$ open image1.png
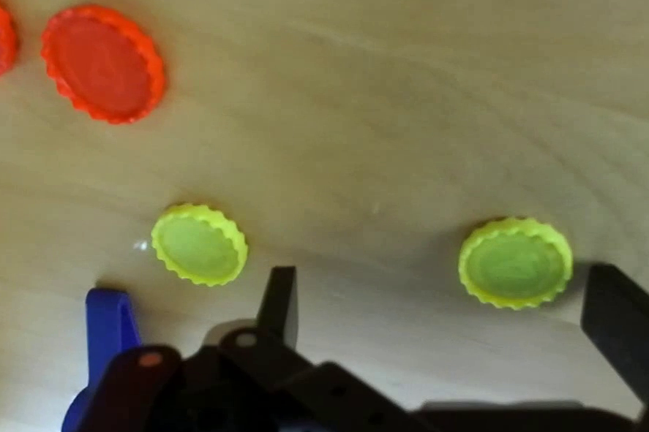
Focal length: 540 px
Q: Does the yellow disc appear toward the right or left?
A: Left.
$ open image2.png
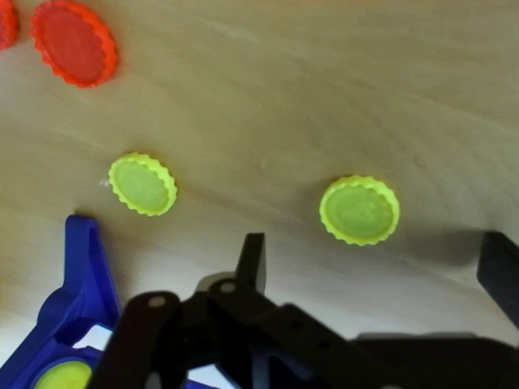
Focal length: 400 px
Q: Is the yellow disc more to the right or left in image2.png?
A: Left.
